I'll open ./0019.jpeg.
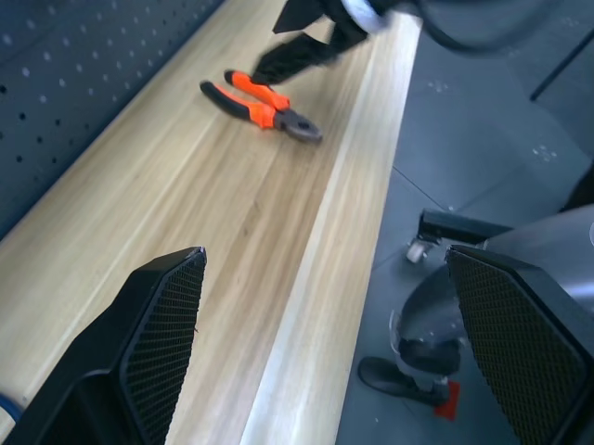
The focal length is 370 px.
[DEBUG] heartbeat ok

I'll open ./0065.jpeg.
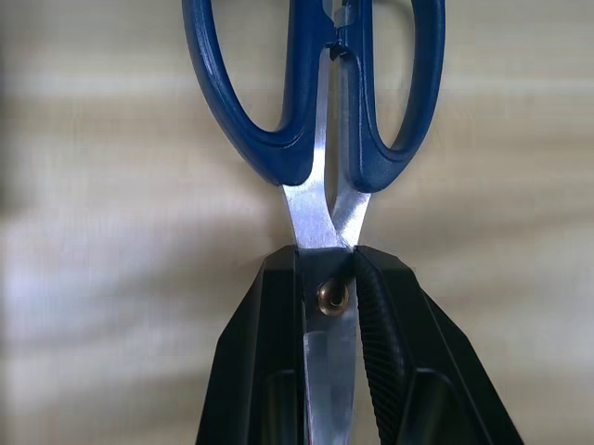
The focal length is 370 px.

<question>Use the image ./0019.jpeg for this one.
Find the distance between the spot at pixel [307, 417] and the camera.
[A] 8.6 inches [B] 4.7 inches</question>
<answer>[A] 8.6 inches</answer>
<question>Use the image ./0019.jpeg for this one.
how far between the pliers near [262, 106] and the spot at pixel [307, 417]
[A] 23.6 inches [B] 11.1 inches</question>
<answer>[B] 11.1 inches</answer>
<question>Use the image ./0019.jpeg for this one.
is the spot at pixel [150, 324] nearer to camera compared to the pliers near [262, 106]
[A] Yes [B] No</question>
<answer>[A] Yes</answer>
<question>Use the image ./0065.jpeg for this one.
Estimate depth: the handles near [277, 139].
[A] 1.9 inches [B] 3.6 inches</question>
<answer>[B] 3.6 inches</answer>
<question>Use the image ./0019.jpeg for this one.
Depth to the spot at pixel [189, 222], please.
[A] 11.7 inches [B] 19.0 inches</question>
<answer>[A] 11.7 inches</answer>
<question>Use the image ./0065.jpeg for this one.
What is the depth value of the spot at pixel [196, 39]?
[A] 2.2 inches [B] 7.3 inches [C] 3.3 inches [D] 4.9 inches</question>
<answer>[C] 3.3 inches</answer>
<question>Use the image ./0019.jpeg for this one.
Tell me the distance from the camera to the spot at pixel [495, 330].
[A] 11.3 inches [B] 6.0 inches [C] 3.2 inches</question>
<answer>[C] 3.2 inches</answer>
